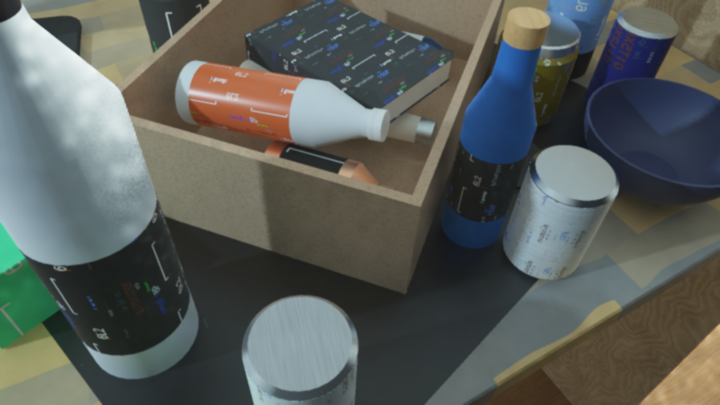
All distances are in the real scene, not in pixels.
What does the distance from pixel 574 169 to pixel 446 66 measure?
8.16 inches

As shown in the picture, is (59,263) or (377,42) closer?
(59,263)

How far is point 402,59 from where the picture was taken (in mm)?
602

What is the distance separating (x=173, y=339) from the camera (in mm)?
436

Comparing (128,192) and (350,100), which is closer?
(128,192)

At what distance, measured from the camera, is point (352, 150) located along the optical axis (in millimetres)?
634

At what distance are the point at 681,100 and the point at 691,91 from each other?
0.014 m

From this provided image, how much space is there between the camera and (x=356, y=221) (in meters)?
0.461

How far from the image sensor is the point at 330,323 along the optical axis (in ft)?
1.191

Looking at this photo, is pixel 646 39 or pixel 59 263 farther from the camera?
pixel 646 39

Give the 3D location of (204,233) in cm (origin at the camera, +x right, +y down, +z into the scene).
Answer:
(-15.4, 3.1, 55.0)

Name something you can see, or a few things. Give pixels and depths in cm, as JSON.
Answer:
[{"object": "bottle", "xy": [274, 106], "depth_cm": 51.8}, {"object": "bowl", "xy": [657, 139], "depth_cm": 65.1}, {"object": "book", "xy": [350, 55], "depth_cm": 60.2}]

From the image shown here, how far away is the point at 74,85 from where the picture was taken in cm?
28.2

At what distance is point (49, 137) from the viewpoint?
0.903ft

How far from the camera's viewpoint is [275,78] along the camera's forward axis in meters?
0.530

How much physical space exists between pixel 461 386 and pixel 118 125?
0.324m

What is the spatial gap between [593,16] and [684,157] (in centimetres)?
20.0

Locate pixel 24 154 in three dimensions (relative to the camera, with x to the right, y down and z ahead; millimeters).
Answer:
(-165, -23, 273)
